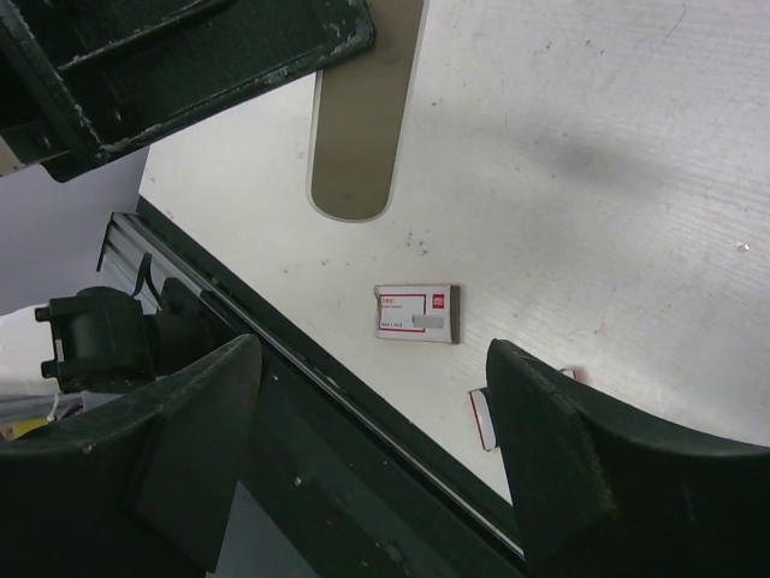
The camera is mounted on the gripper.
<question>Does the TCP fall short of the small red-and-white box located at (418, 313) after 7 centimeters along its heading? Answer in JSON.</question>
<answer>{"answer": true}</answer>
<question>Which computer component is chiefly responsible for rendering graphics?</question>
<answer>The graphics processing unit (GPU)</answer>
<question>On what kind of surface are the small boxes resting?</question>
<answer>A pale, flat, scuffed surface</answer>
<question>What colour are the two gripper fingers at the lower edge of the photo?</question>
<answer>The gripper fingers are black.</answer>
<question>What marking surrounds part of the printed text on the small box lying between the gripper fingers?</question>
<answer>A thin red rectangular outline surrounds part of the text.</answer>
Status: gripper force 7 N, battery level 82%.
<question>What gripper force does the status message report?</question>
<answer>7 N</answer>
